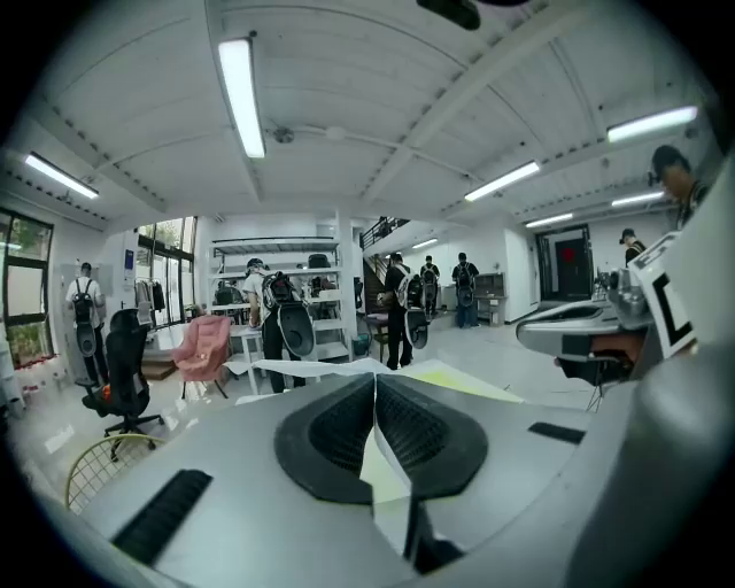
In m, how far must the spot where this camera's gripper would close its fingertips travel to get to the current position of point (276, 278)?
1.59

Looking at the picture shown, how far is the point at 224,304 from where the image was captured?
6.452 ft

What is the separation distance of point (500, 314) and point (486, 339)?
1.31 meters

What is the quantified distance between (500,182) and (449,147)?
0.86 meters

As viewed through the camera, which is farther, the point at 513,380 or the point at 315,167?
the point at 315,167

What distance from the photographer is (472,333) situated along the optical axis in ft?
11.32

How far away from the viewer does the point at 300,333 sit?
139.3cm

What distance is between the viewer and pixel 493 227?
3790mm

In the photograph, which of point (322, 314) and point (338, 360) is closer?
point (338, 360)

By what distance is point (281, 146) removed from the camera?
1.57m

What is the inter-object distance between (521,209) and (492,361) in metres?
3.84

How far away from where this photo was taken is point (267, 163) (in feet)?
5.92

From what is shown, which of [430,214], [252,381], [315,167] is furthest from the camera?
[430,214]

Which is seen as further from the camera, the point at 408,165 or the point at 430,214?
the point at 430,214

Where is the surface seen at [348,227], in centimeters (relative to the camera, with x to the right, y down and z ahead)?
(-40.9, -116.2, 297.1)

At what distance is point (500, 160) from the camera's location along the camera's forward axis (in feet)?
5.88

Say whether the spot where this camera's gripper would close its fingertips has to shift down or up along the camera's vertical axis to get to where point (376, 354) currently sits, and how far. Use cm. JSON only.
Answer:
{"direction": "down", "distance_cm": 94.8}

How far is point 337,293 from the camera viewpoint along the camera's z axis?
248.1 centimetres

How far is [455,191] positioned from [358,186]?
1827 millimetres

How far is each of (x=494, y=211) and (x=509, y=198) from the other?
2.627ft

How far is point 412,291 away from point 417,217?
2.47 meters

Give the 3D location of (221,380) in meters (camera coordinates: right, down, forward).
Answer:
(-2.019, 1.182, 1.747)

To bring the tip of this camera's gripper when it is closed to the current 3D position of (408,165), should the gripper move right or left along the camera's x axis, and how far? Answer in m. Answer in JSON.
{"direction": "right", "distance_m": 0.532}

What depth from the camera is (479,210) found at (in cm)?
360.8

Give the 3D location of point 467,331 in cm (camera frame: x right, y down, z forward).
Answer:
(221.7, 88.5, 364.5)

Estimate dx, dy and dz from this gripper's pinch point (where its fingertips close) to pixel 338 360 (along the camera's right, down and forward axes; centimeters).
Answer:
(-53.1, 100.5, 249.0)

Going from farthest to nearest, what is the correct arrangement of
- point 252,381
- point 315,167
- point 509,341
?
1. point 509,341
2. point 315,167
3. point 252,381
